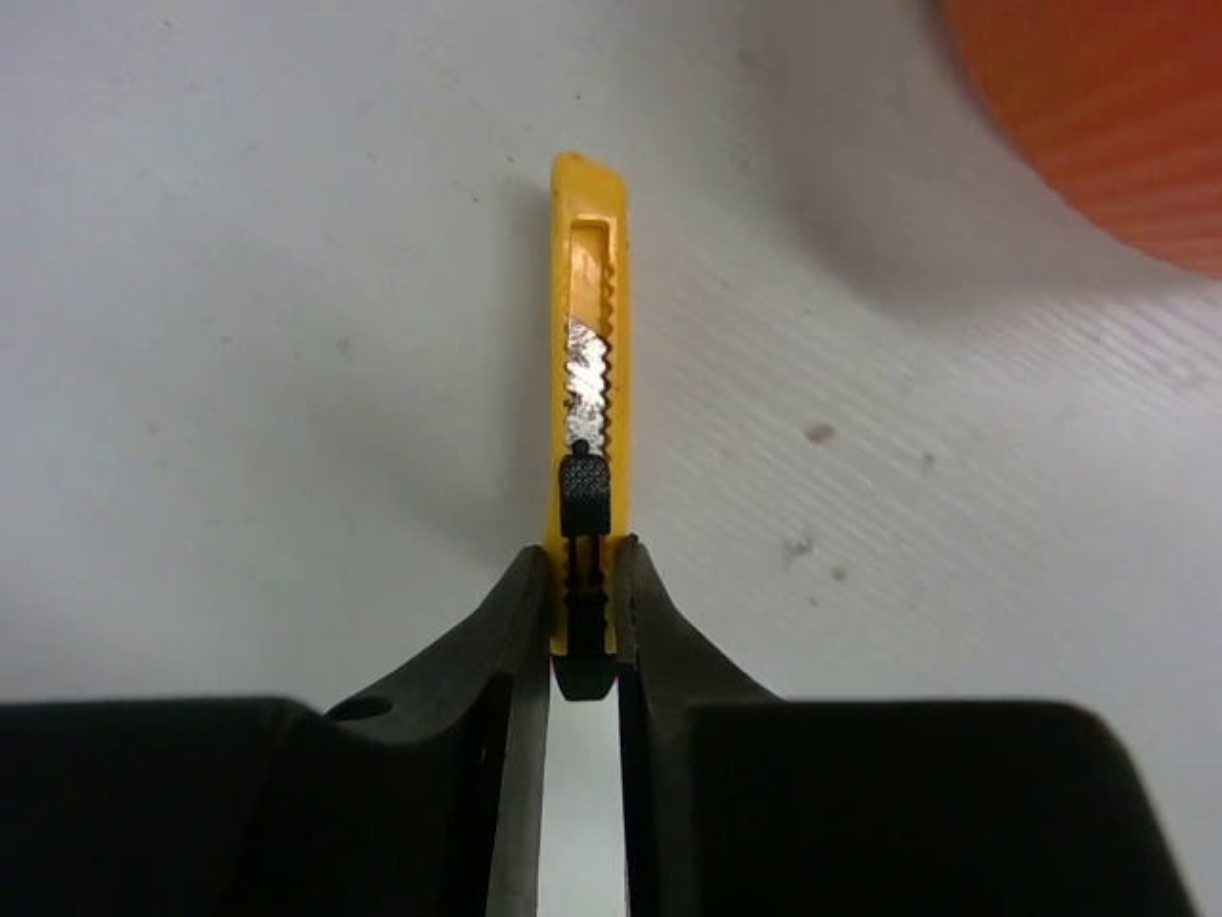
Q1. Can I get the width of the yellow cutter @ (587, 514) in m?
A1. 0.014

Q2. How long is the yellow cutter @ (587, 514) in m?
A2. 0.099

Q3. What distance separates the yellow cutter @ (587, 514) from the camera in m?
A3. 0.140

